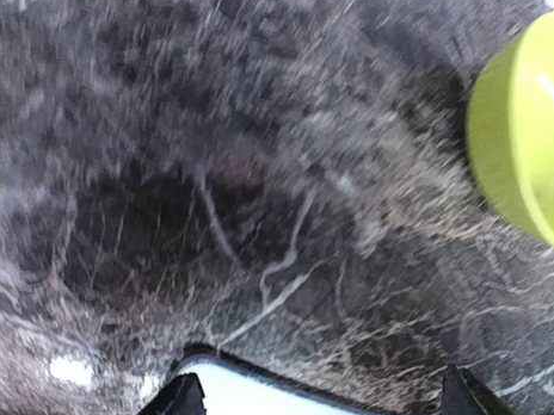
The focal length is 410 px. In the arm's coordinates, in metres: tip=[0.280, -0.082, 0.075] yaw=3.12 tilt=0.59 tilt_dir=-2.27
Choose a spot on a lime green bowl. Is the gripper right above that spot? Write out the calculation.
Lime green bowl: at (553, 131)
Spot straight below the gripper: (257, 321)
Offset right in the picture ≈ 0.162 m
Offset up in the picture ≈ 0.081 m
Picture right, in the arm's axes = (cos(yaw), sin(yaw)) = (cos(3.12), sin(3.12)) = (-1.000, 0.022)
Picture up, in the arm's axes = (-sin(yaw), cos(yaw)) = (-0.022, -1.000)
Move = offset right × picture right + offset up × picture up = 0.162 × (-1.000, 0.022) + 0.081 × (-0.022, -1.000) = (-0.164, -0.077) m
New position = tip + move = (0.280, -0.082) + (-0.164, -0.077) = (0.116, -0.159) m
Distance to move = √((-0.164)² + (-0.077)²) = 0.181 m
Lined up (within 0.02 m)? 0.181 ≥ 0.02, so no
